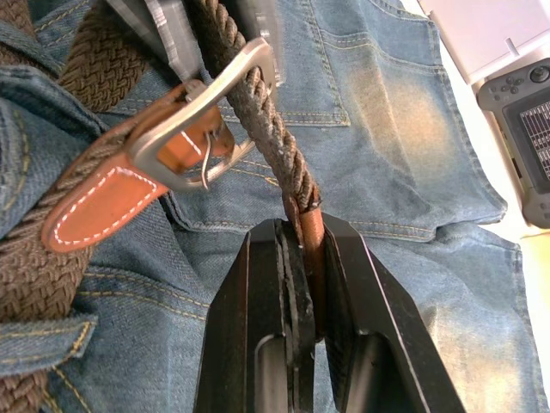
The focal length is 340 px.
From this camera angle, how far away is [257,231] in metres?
0.078

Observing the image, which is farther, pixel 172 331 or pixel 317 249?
pixel 172 331

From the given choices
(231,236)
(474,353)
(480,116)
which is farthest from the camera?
(480,116)

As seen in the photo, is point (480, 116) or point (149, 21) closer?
point (149, 21)

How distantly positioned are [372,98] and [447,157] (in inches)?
4.75

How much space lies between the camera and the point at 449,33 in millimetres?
472

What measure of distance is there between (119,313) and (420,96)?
38.4cm

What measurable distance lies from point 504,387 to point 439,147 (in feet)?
0.798

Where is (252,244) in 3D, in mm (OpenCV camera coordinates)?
(-5, 9, 73)

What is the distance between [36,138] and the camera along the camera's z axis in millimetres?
80

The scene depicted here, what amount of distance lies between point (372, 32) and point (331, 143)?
166 mm

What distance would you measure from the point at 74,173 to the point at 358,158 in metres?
0.242

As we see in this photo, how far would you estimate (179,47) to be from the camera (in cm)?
8.3

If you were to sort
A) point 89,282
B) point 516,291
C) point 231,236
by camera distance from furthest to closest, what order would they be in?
1. point 516,291
2. point 231,236
3. point 89,282

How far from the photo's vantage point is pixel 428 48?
1.409 ft

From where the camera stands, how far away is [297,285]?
0.068 metres

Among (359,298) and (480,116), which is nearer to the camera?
(359,298)

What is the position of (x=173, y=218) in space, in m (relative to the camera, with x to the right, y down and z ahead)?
(-0.049, 0.008, 0.164)

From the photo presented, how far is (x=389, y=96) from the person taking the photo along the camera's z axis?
350 mm

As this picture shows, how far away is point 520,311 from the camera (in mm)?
361

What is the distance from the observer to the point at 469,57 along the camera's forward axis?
470 mm

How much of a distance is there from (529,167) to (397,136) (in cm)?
26.6

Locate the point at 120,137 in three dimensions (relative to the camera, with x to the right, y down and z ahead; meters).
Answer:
(-0.036, -0.015, 0.078)
